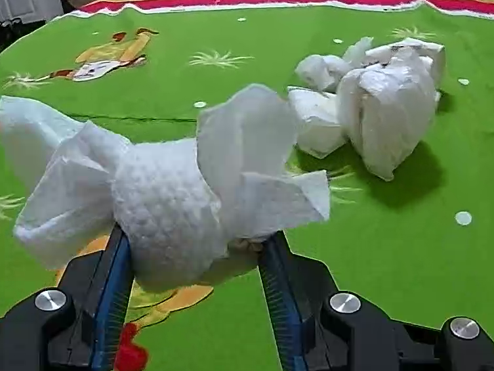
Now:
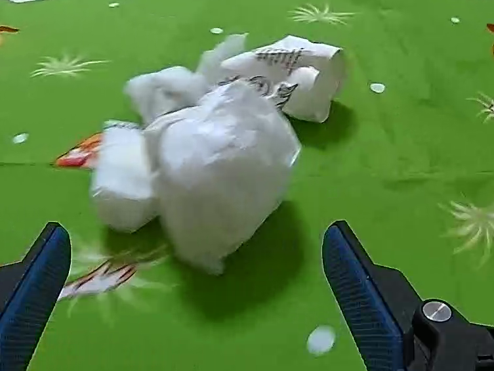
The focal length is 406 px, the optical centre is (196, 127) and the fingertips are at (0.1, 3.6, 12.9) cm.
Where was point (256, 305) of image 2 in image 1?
[417, 199]
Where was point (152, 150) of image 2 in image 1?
[346, 92]
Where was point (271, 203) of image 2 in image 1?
[417, 139]
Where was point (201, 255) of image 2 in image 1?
[383, 167]
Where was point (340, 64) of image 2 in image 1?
[442, 60]
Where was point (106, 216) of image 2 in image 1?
[305, 145]
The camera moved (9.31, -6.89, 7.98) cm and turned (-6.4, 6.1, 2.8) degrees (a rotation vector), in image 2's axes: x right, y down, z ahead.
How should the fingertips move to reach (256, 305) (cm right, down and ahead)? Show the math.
In image 1: (417, 199)
Lens distortion: large, but it mostly cancels out here
With the camera's turn undone = (417, 199) rotated by (6.4, -6.1, -2.8) degrees = (364, 141)
Shift in y = 141 − 305 = -164 px
Pixels from centre = 141 − 127 = 14 px
Depth = (focal length × move down − pixels from centre × move ahead) ÷ shift = (406 × (-6.89) − 14 × 7.98) ÷ (-164) = (-2797.34 − 111.72) ÷ (-164) = -2909.06 ÷ (-164) = 17.7 cm
Right of the camera ≈ 2.8 cm
Down from the camera ≈ 8.4 cm
From the fingertips = (right, down, depth) − fingertips = (2.8, 8.4, 17.7) − (0.1, 3.6, 12.9) = (2.7, 4.8, 4.8) cm
Between the fingers? no
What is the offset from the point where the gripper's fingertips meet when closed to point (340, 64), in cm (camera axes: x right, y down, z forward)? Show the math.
In image 1: (442, 60)
Lens distortion: too large to triangulate
Depth ≈ 24.6 cm
Right of the camera ≈ 9.3 cm
Down from the camera ≈ -4.0 cm
From the fingertips = (right, down, depth) − fingertips = (9.3, -4.0, 24.6) − (0.1, 3.6, 12.9) = (9.2, -7.6, 11.7) cm
Between the fingers? no
